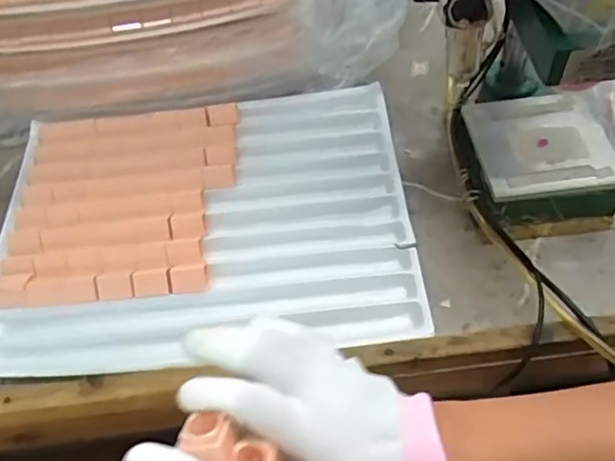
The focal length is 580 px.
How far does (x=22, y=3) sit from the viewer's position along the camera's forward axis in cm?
55.4

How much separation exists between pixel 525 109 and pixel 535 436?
0.353 m

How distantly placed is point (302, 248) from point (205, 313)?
10.9 cm

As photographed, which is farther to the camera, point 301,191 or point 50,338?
point 301,191

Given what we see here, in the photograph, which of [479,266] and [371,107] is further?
[371,107]

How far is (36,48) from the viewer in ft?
1.929

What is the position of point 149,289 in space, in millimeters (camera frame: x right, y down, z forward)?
(-139, 52, 512)

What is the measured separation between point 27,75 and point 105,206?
17.4 centimetres

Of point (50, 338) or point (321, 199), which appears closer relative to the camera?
point (50, 338)

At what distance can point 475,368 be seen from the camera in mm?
473

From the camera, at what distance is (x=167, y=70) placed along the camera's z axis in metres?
0.618

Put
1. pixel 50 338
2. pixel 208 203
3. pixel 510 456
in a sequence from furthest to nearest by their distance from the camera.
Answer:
pixel 208 203 > pixel 50 338 > pixel 510 456

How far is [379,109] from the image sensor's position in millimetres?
622

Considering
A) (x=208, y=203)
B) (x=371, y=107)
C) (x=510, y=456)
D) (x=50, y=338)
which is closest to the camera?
(x=510, y=456)

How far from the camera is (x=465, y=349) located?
0.455m

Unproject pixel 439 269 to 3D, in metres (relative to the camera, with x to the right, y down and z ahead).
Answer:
(0.120, 0.036, 0.527)

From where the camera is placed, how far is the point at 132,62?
608mm

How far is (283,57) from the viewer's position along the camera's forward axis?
636mm

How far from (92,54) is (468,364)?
1.543ft

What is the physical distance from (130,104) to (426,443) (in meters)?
0.504

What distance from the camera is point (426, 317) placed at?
48.6cm

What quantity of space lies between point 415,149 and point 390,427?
0.372 meters

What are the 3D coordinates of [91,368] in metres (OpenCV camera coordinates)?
(-0.180, 0.115, 0.485)
